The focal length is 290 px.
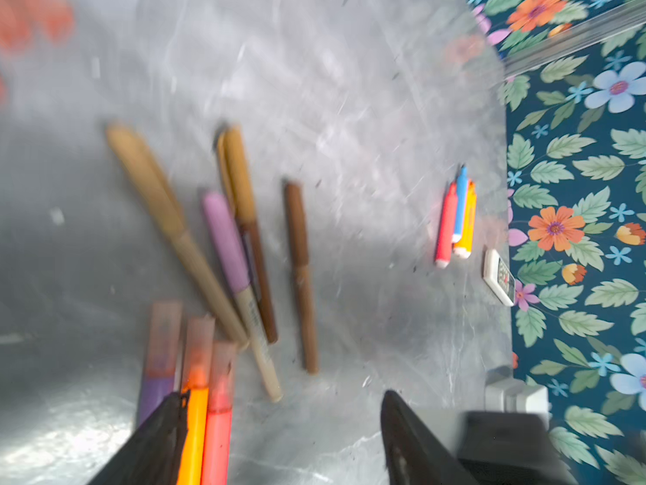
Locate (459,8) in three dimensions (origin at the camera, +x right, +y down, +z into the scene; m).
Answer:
(0.230, -0.378, 0.539)

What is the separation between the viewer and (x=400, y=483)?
0.085m

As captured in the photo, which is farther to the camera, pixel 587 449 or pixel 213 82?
pixel 587 449

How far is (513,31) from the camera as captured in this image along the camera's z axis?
677mm

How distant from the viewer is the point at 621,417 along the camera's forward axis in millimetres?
581

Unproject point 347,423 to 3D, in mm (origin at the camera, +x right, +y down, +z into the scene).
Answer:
(20, 149, 261)

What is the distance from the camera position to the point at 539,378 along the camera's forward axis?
66.0 cm

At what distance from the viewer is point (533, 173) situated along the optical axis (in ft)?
2.339

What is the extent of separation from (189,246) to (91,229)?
0.048 meters

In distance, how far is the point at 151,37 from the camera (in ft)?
0.511

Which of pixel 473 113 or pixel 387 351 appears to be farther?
pixel 473 113

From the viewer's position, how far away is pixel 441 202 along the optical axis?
432mm

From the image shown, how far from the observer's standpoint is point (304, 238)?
0.722 ft

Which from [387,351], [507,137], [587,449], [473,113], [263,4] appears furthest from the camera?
[507,137]

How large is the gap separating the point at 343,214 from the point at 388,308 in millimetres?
113

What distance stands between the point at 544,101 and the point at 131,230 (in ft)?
2.853

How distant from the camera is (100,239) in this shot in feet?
0.433

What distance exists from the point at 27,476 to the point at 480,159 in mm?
654

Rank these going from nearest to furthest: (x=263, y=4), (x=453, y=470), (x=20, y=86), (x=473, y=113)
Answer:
(x=453, y=470) → (x=20, y=86) → (x=263, y=4) → (x=473, y=113)

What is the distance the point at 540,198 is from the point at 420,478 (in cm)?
77.8

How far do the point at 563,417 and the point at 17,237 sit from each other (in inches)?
33.33

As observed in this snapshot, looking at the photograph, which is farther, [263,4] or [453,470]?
[263,4]

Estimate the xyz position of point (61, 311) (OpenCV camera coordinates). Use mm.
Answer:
(-122, 30, 120)
